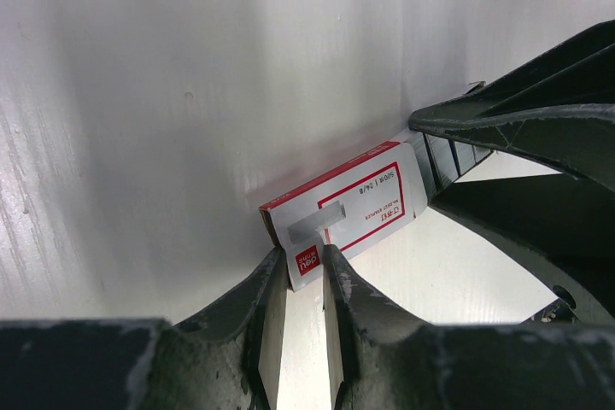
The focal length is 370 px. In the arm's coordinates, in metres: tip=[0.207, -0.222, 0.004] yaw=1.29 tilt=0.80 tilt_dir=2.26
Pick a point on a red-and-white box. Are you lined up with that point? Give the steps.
Red-and-white box: pixel (363, 200)
Spot straight below the gripper: (302, 252)
Error right in the picture ≈ 0.027 m
Error up in the picture ≈ 0.018 m
Picture right, in the arm's axes = (cos(yaw), sin(yaw)) = (cos(1.29), sin(1.29)) = (0.277, 0.961)
Picture up, in the arm's axes = (-sin(yaw), cos(yaw)) = (-0.961, 0.277)
Move = error right * picture right + error up * picture up = 0.027 * (0.277, 0.961) + 0.018 * (-0.961, 0.277) = (-0.010, 0.031) m
Target = tip + move = (0.207, -0.222) + (-0.010, 0.031) = (0.197, -0.191) m
Length of the move = sqrt((-0.010)^2 + 0.031^2) = 0.033 m
Lined up (within 0.02 m)? 0.033 >= 0.02, so no
